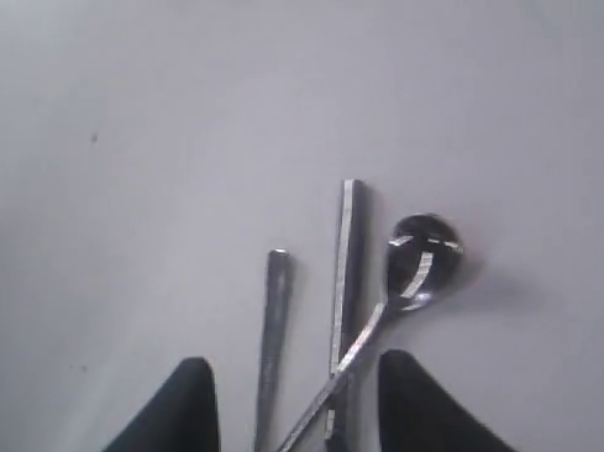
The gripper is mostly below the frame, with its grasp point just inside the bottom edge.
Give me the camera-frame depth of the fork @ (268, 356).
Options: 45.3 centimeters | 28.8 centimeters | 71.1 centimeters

28.8 centimeters

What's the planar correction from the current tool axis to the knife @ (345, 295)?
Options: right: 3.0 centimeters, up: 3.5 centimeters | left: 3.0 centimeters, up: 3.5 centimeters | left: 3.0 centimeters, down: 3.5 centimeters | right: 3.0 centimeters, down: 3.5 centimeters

right: 3.0 centimeters, down: 3.5 centimeters

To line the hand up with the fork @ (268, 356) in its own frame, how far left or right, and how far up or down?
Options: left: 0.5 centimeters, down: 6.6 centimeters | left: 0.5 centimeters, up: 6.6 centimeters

left: 0.5 centimeters, down: 6.6 centimeters

